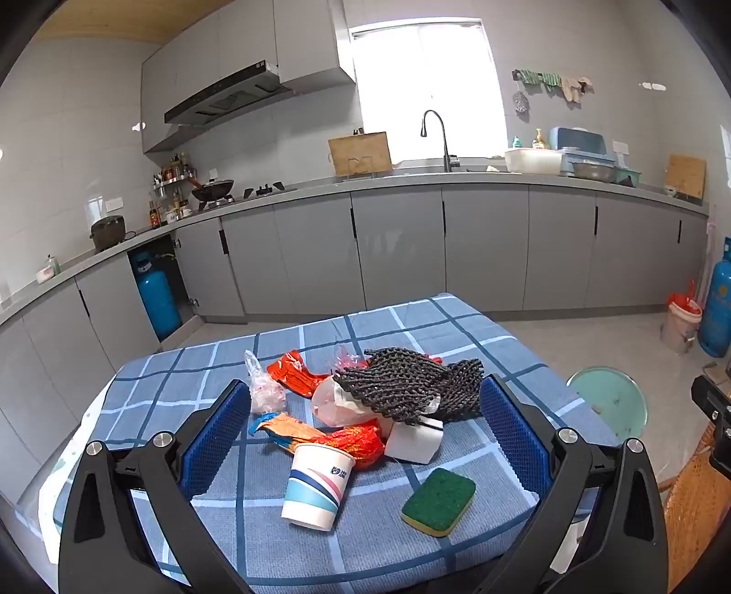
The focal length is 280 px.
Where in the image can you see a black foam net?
[407, 382]

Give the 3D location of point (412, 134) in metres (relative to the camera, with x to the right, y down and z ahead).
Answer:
(0.323, -1.066, 1.578)

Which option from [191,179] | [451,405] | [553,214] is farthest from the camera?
[191,179]

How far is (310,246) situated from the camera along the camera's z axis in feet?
4.704

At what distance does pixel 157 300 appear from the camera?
1.531 m

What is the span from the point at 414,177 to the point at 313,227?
55.9 cm

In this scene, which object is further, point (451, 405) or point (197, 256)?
point (197, 256)

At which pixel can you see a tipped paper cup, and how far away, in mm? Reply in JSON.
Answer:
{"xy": [315, 489], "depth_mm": 224}

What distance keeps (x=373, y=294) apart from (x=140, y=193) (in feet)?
6.752

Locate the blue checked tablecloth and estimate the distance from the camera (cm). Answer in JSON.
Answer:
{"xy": [191, 389], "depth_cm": 45.6}

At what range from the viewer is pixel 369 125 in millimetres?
1599

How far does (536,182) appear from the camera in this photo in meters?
1.037

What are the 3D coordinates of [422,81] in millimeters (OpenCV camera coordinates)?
(390, -1418, 1394)

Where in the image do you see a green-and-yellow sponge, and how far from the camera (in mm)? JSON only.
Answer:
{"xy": [439, 501], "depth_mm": 216}

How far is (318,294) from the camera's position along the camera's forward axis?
1.553 meters

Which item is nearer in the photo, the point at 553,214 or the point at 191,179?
the point at 553,214

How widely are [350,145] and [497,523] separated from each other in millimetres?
1749

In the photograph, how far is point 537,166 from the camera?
102.0 cm

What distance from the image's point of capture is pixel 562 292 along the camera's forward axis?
4.046ft

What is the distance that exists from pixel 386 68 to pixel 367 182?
3.300 feet

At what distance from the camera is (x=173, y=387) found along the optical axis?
457 mm

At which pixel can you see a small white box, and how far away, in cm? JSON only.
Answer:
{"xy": [416, 441], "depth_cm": 27.7}
